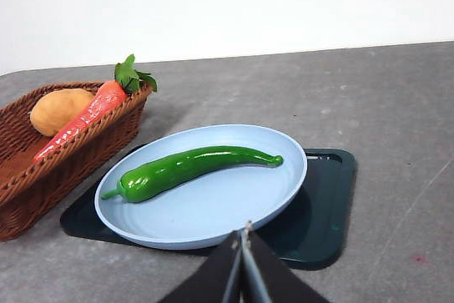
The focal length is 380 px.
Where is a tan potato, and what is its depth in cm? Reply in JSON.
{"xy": [62, 105], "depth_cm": 49.2}
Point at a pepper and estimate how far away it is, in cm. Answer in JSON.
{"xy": [158, 176], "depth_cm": 36.7}
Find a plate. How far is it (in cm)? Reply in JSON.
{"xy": [191, 216], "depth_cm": 34.2}
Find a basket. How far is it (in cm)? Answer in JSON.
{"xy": [13, 189], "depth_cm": 32.1}
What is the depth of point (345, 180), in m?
0.35
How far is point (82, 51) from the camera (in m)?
0.90
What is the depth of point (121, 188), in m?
0.36
